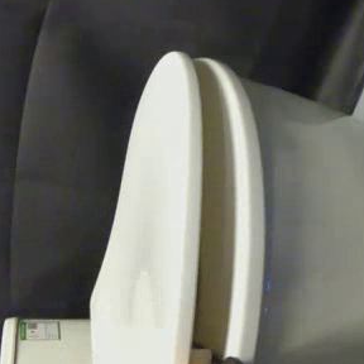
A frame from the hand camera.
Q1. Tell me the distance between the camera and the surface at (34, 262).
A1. The depth of the surface at (34, 262) is 810 millimetres.

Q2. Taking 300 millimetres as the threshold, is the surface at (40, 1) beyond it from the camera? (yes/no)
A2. yes

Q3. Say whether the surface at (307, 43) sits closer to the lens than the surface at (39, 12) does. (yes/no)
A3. no

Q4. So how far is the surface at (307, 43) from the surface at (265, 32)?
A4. The Euclidean distance from the surface at (307, 43) to the surface at (265, 32) measures 84 millimetres.

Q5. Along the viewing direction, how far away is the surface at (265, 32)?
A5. The image puts the surface at (265, 32) at a depth of 676 millimetres.

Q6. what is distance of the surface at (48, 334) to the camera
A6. The depth of the surface at (48, 334) is 554 millimetres.

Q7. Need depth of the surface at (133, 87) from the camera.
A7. The surface at (133, 87) has a depth from the camera of 687 millimetres.

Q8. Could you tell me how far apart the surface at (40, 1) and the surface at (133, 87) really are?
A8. A straight line from the surface at (40, 1) to the surface at (133, 87) would be 236 millimetres long.

